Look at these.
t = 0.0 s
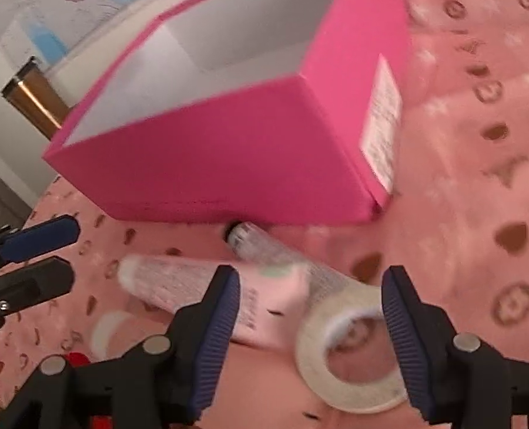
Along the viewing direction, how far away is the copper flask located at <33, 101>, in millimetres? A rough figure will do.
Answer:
Maybe 497 mm.
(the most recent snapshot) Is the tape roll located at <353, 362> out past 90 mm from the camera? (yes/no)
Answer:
yes
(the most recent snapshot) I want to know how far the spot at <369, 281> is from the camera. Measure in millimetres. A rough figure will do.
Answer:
Roughly 177 mm from the viewpoint.
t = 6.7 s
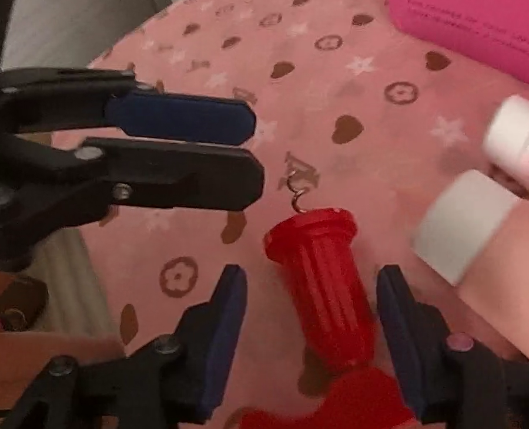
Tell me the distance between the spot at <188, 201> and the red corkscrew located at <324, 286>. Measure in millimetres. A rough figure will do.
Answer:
Just about 53 mm.
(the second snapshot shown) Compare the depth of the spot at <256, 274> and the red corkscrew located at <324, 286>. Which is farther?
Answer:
The spot at <256, 274> sits farther back.
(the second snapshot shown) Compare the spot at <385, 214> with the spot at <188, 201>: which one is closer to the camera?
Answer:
It looks like the spot at <188, 201> is nearer.
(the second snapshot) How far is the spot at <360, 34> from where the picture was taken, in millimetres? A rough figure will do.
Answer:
The camera is 230 mm from the spot at <360, 34>.
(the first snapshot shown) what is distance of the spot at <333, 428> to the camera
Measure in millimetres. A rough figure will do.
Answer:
Somewhere near 138 mm.
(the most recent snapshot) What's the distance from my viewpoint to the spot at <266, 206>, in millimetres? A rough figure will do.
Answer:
About 177 mm.
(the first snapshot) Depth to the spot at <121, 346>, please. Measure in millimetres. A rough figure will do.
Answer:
Roughly 202 mm.
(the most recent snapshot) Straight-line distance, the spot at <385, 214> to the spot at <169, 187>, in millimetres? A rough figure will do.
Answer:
roughly 96 mm
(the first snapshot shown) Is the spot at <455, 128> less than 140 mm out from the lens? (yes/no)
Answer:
no
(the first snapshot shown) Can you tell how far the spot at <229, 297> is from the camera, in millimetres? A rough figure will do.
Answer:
It's about 105 mm away.
